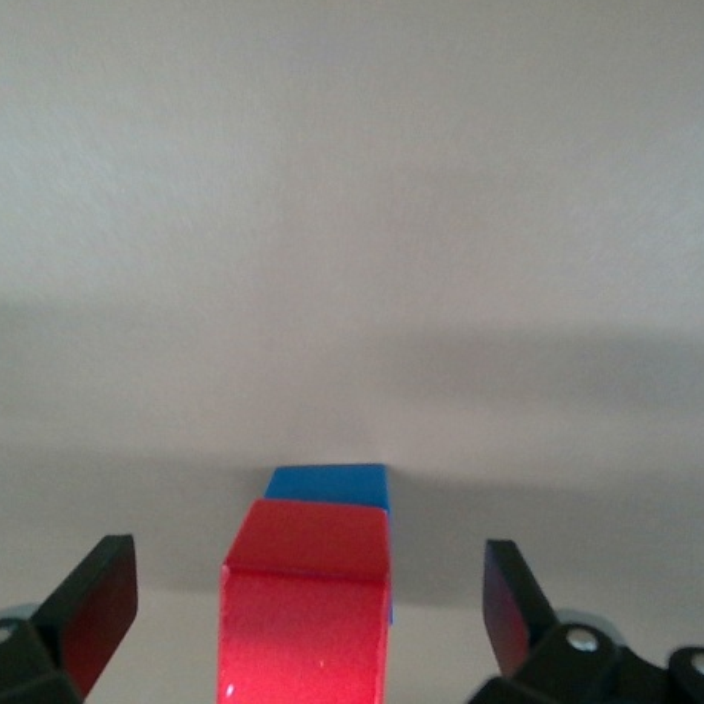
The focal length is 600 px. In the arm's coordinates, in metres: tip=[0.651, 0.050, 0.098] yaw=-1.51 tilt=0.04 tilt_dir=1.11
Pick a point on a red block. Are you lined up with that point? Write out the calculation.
Red block: at (305, 620)
Where the gripper would land: (336, 450)
Error right in the picture ≈ -0.005 m
Error up in the picture ≈ -0.026 m
Picture right, in the arm's axes = (cos(yaw), sin(yaw)) = (cos(-1.51), sin(-1.51)) = (0.061, -0.998)
Picture up, in the arm's axes = (-sin(yaw), cos(yaw)) = (0.998, 0.061)
Move = error right × picture right + error up × picture up = -0.005 × (0.061, -0.998) + (-0.026) × (0.998, 0.061) = (-0.026, 0.003) m
Target = tip + move = (0.651, 0.050) + (-0.026, 0.003) = (0.625, 0.053) m
Distance to move = √((-0.026)² + 0.003²) = 0.026 m
Lined up (within 0.02 m)? 0.026 ≥ 0.02, so no
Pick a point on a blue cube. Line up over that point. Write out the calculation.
Blue cube: at (328, 485)
Where the gripper would land: (336, 450)
Error right in the picture ≈ -0.003 m
Error up in the picture ≈ -0.009 m
Picture right, in the arm's axes = (cos(yaw), sin(yaw)) = (cos(-1.51), sin(-1.51)) = (0.061, -0.998)
Picture up, in the arm's axes = (-sin(yaw), cos(yaw)) = (0.998, 0.061)
Move = error right × picture right + error up × picture up = -0.003 × (0.061, -0.998) + (-0.009) × (0.998, 0.061) = (-0.009, 0.002) m
Target = tip + move = (0.651, 0.050) + (-0.009, 0.002) = (0.642, 0.052) m
Distance to move = √((-0.009)² + 0.002²) = 0.009 m
Already lined up (within 0.02 m)? 0.009 < 0.02, so yes
